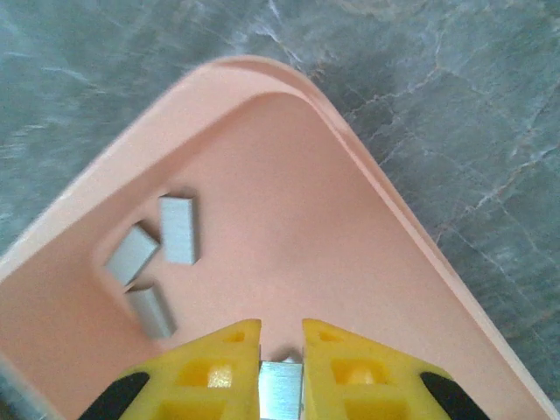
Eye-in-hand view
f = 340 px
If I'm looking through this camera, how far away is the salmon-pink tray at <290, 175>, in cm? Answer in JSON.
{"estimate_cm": 11.9}
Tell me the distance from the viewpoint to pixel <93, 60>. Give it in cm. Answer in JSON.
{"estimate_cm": 11.9}
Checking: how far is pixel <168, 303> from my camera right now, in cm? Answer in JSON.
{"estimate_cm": 14.5}
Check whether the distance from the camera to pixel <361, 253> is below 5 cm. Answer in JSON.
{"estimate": false}
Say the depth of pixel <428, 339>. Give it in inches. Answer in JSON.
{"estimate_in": 5.1}
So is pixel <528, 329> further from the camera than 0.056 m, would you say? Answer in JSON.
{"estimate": true}
